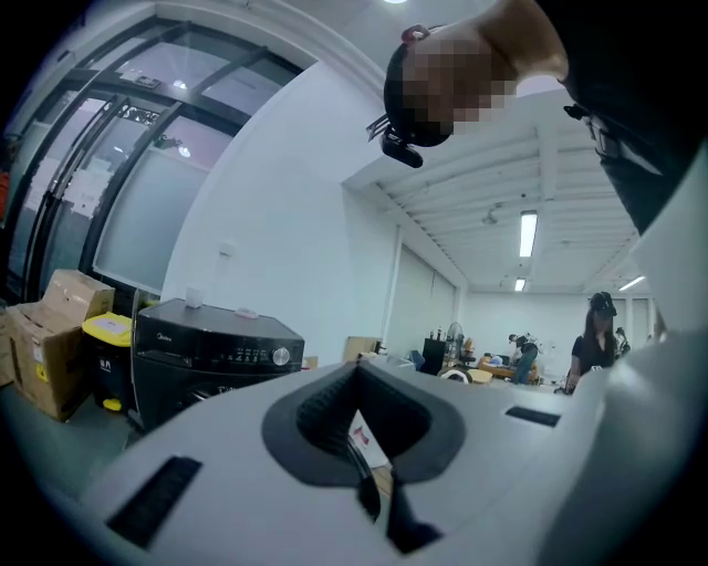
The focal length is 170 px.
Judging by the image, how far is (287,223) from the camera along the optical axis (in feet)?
4.306

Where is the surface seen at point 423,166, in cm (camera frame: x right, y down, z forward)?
(71.8, -120.9, 146.6)

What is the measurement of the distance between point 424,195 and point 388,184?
0.470 metres

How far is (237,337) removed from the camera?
43.8 centimetres

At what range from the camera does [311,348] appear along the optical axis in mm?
1475

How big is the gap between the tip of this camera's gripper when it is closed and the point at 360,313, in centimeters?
180.0

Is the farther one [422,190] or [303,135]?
[422,190]

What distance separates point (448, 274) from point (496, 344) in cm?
291.1

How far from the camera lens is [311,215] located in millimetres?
1461

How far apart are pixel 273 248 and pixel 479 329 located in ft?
19.183

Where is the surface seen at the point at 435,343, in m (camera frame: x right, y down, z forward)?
(1.345, 1.020, 2.524)

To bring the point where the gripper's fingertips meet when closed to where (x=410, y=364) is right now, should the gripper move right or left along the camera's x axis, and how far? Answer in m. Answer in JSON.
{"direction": "right", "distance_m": 0.612}

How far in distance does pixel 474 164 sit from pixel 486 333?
504.3 centimetres

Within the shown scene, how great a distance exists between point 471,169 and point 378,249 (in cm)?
138.4

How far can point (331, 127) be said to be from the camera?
1542 mm

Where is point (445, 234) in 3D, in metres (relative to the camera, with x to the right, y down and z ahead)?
(1.573, -0.817, 2.626)

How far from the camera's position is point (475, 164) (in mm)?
1212

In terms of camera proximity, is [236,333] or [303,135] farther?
[303,135]

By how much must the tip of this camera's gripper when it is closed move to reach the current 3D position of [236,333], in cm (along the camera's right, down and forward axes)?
(-37.6, 10.7, 33.6)

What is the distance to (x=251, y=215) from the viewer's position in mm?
1119

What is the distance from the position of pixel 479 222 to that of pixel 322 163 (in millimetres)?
2251

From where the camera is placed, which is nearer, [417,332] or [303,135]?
[303,135]

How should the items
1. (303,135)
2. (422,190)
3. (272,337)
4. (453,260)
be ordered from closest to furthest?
(272,337) → (303,135) → (422,190) → (453,260)

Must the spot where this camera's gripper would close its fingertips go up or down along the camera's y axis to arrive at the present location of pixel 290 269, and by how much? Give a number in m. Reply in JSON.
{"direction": "up", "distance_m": 0.161}

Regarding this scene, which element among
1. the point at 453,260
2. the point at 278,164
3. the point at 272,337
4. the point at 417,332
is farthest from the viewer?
the point at 453,260

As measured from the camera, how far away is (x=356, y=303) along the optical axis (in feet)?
6.055

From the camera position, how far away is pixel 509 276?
11.361 feet
